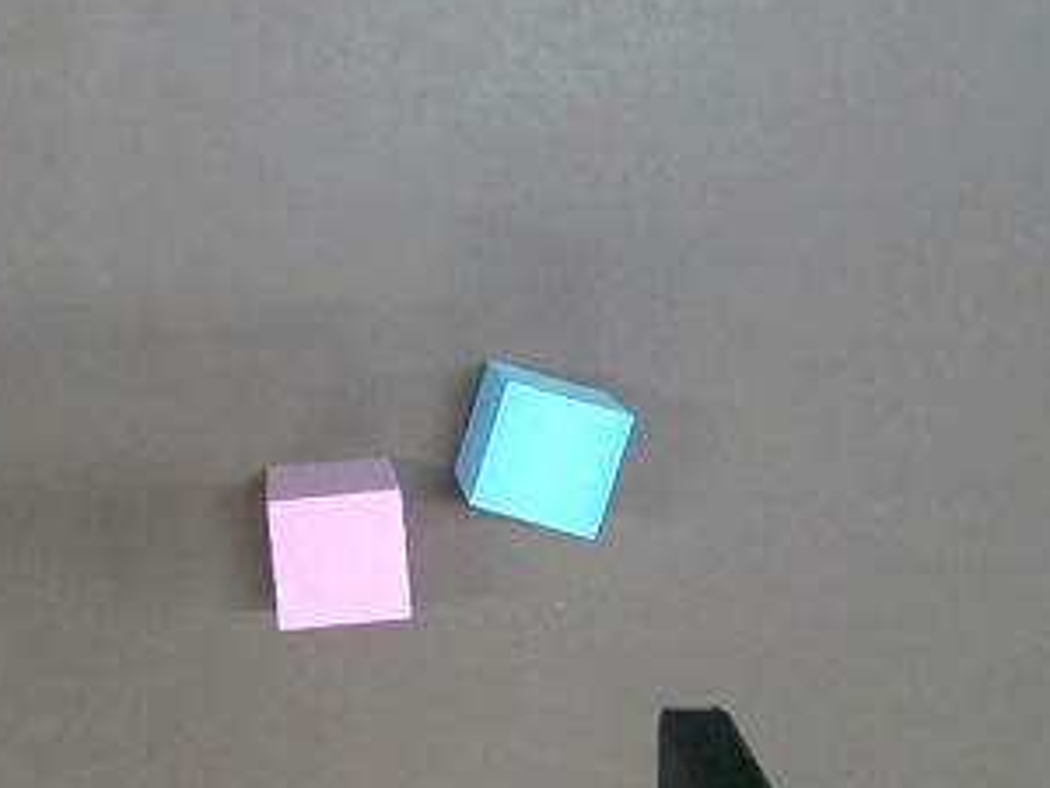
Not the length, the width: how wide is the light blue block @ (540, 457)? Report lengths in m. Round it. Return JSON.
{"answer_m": 0.07}
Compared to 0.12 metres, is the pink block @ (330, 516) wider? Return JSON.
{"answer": false}
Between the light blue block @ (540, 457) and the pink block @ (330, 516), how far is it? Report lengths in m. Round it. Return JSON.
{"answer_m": 0.10}
